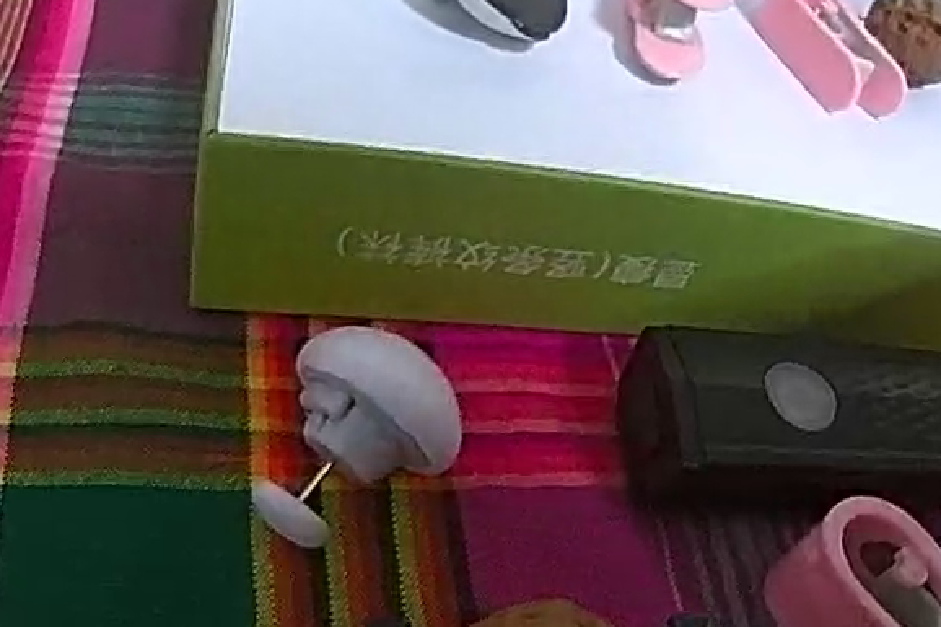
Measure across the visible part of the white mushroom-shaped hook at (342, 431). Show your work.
Actual span ≈ 2.0 cm
Endpoints: (298, 356), (372, 481)
Span in pixels = √((372 - 298)² + (481 - 356)²) = 145 px
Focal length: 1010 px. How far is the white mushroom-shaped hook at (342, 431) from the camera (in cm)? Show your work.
Distance = focal length · actual span / span in pixels = 1010 · 2.0 / 145 = 13.9 cm
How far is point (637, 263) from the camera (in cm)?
16.0
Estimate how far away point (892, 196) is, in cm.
23.7
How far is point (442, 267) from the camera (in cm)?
15.5
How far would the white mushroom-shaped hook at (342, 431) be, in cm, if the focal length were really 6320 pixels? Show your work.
Distance = focal length · actual span / span in pixels = 6320 · 2.0 / 145 = 87.2 cm
